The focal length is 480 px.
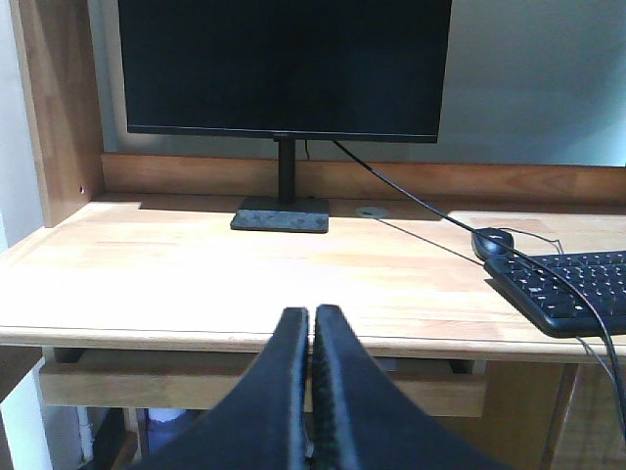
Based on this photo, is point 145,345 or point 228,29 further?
point 228,29

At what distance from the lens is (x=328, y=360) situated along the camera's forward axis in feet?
0.297

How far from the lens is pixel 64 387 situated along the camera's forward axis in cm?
56.6

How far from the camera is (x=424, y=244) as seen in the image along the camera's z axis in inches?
31.46

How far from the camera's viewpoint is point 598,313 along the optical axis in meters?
0.563

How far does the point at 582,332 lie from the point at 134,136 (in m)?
0.866

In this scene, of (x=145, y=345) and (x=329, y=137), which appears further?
(x=329, y=137)

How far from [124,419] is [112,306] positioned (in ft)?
2.452

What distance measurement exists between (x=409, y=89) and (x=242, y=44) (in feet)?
0.933

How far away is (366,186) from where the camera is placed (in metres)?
1.007

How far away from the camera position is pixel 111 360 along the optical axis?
0.569 meters

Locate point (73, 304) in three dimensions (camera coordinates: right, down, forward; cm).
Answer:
(-28.9, 10.4, 58.7)

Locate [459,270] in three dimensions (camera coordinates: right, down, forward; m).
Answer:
(0.211, 0.077, 0.709)

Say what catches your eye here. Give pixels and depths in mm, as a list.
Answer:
- black monitor [284, 70]: 806 mm

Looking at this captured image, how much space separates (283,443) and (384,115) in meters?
0.799

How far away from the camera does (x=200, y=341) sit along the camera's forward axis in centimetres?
53.7

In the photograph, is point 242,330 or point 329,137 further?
point 329,137

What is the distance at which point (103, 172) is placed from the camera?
0.998 meters
